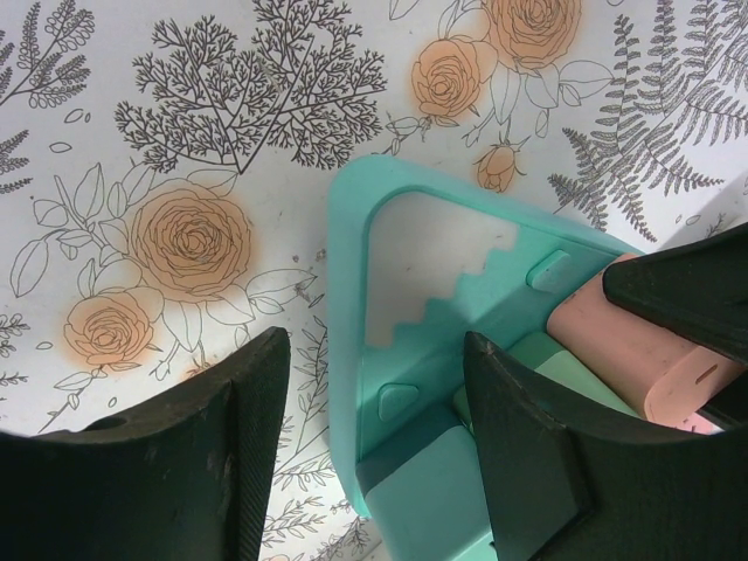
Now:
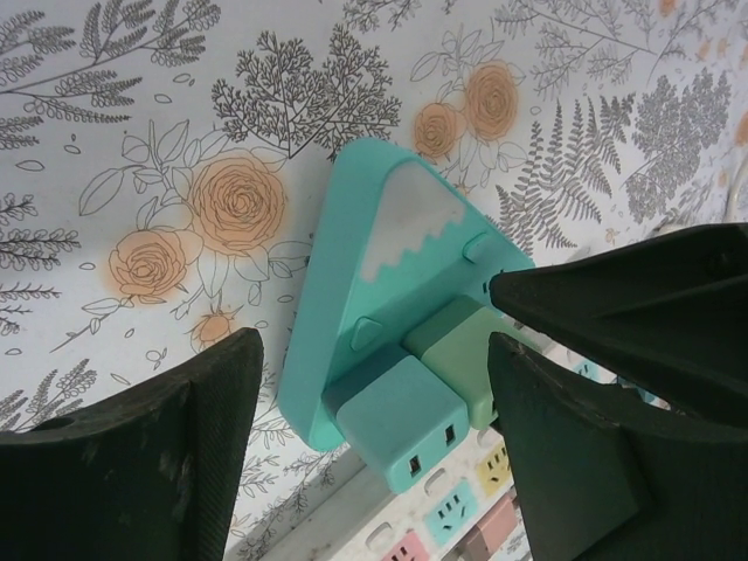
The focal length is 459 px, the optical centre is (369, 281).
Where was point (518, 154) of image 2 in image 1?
[595, 75]
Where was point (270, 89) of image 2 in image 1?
[189, 95]
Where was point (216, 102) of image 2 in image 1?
[126, 131]
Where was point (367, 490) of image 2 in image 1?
hidden
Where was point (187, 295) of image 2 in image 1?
[163, 353]
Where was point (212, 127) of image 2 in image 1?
[130, 164]
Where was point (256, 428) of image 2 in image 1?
[286, 472]
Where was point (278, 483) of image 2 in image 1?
[328, 522]
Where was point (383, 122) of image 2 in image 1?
[362, 90]
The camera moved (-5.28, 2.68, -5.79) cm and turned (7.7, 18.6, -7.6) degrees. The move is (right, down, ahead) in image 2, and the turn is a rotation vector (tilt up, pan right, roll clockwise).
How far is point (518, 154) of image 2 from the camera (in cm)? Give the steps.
Same point in image 1: (595, 75)
Lens distortion: small
Corrected for the turn = (595, 75) rotated by (-7.7, -18.6, 7.6) degrees = (442, 179)
Parallax in x = 442 - 518 = -76 px
Pixels from centre = 442 - 369 = 73 px
Depth = (focal length * move right - pixels from centre * move ahead) / parallax = (459 * (-5.28) - 73 * (-5.79)) / (-76) = (-2423.52 - (-422.67)) / (-76) = -2000.85 / (-76) = 26.3 cm
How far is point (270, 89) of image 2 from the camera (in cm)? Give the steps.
Same point in image 1: (189, 95)
Lens distortion: small
Corrected for the turn = (189, 95) rotated by (-7.7, -18.6, 7.6) degrees = (30, 100)
Parallax in x = 30 - 270 = -240 px
Pixels from centre = 30 - 369 = -339 px
Depth = (focal length * move right - pixels from centre * move ahead) / parallax = (459 * (-5.28) - (-339) * (-5.79)) / (-240) = (-2423.52 - 1962.81) / (-240) = -4386.33 / (-240) = 18.3 cm
